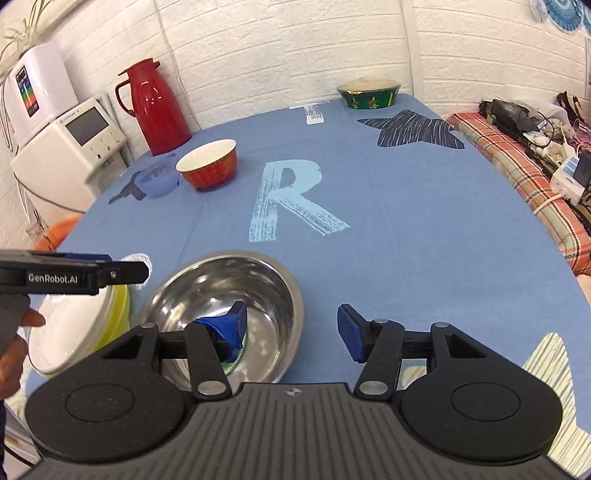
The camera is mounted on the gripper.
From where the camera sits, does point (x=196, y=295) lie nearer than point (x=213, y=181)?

yes

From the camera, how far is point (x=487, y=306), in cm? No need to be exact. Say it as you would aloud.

nineteen centimetres

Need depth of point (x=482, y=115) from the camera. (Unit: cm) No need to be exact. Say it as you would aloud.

sixty-five centimetres

